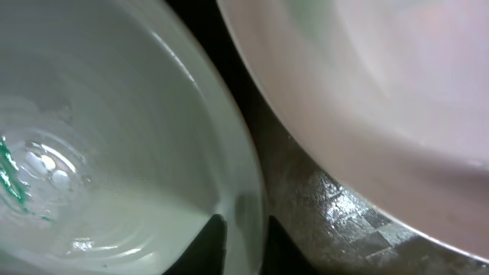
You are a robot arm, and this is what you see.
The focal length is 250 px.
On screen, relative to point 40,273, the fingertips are higher.
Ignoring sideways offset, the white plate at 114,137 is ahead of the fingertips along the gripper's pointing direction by 1 cm.
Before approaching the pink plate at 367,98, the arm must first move 4 cm right and 5 cm up.
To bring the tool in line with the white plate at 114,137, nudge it left.
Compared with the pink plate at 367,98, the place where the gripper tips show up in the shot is lower.
